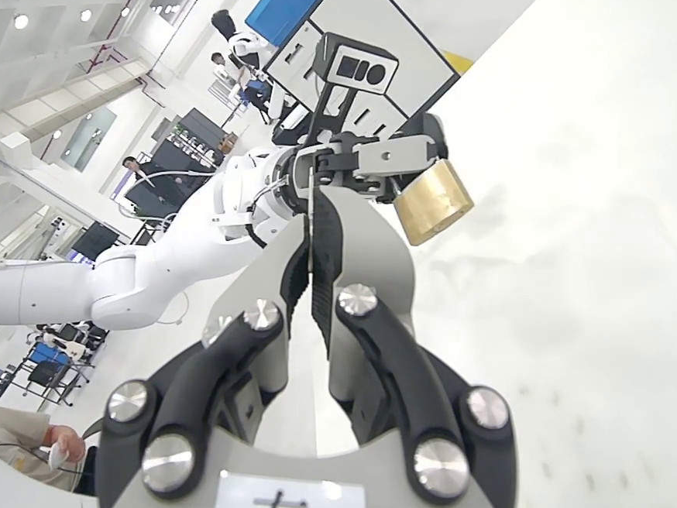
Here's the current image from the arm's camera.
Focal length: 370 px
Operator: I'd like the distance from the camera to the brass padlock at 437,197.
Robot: 216 mm.
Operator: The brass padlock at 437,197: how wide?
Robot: Somewhere near 42 mm.
